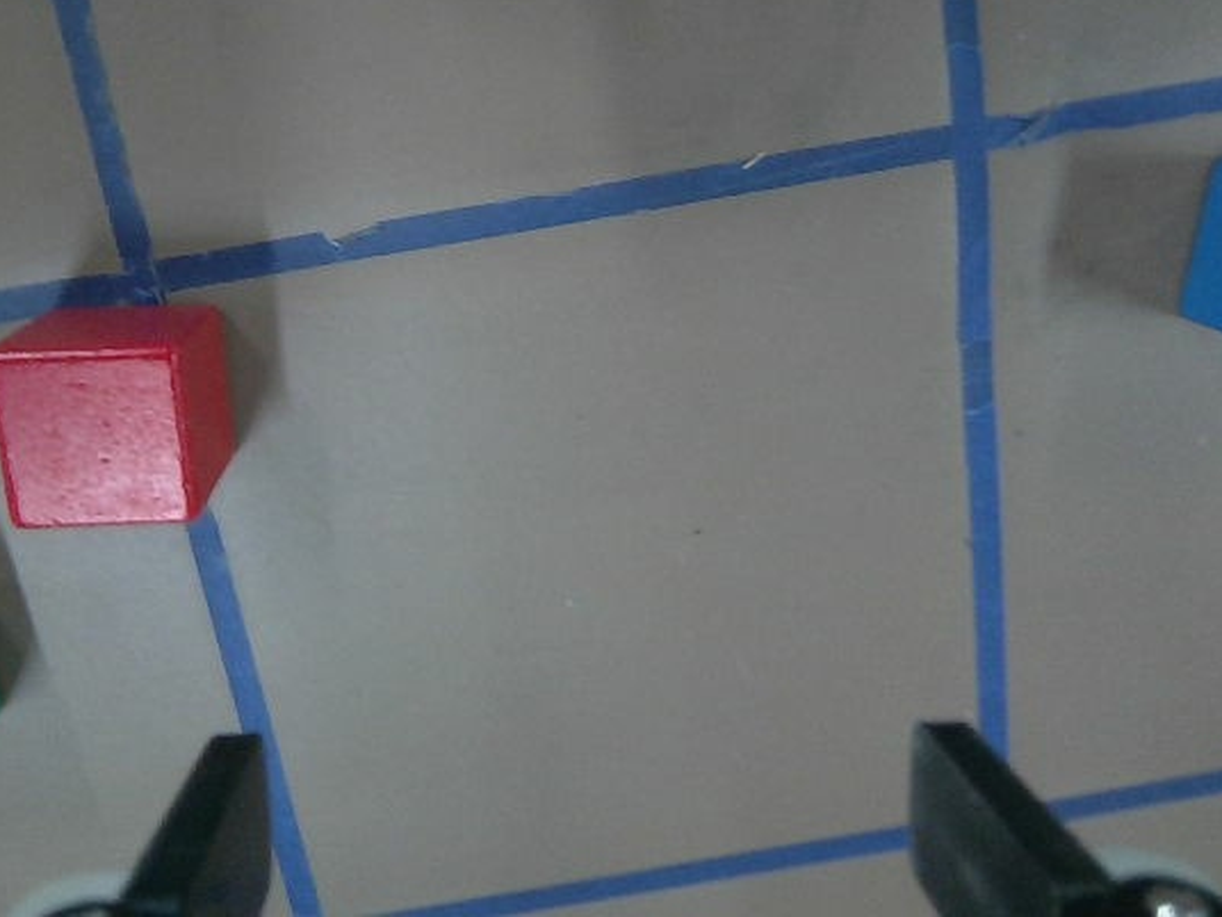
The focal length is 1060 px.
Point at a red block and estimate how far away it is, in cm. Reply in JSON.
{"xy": [112, 398], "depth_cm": 27.0}
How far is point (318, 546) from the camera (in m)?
0.336
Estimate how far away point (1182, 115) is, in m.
0.310
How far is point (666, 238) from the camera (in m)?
0.314
